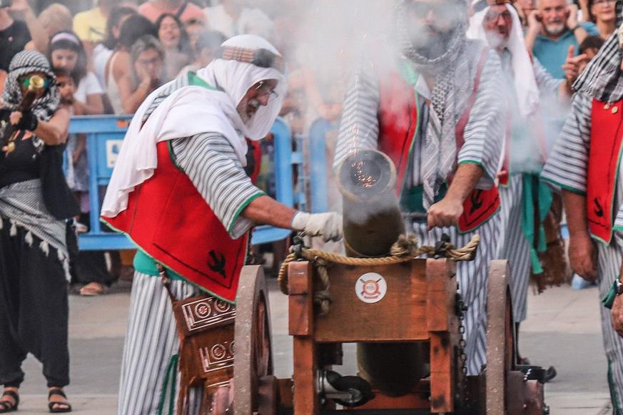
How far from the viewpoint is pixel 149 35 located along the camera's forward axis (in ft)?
87.6

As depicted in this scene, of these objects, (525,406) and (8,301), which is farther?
(8,301)

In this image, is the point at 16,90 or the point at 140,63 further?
the point at 140,63

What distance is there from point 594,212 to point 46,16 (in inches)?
572

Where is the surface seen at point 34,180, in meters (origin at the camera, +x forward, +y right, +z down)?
(19.25, -1.33, -0.13)

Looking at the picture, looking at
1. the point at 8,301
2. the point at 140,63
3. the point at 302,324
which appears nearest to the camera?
the point at 302,324

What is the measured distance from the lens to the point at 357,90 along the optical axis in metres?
13.9

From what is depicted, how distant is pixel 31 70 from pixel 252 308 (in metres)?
7.37

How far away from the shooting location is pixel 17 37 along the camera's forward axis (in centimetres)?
2652

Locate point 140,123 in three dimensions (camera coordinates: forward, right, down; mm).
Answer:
(13393, -571, -283)

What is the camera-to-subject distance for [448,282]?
12053 millimetres

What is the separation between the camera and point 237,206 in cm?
1268

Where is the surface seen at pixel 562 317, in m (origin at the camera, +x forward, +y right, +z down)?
(23.97, 1.51, 0.66)

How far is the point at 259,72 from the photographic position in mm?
13223

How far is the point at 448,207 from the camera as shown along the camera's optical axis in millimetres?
13171

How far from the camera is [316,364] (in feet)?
40.3

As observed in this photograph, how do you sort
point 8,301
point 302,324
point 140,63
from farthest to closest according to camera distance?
1. point 140,63
2. point 8,301
3. point 302,324

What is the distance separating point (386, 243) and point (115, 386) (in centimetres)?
768

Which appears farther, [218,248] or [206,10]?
[206,10]

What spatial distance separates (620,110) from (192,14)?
13.6 meters

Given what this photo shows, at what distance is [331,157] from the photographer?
26.6 m

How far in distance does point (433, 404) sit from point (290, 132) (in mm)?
14515

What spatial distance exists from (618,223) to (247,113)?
1.42 metres
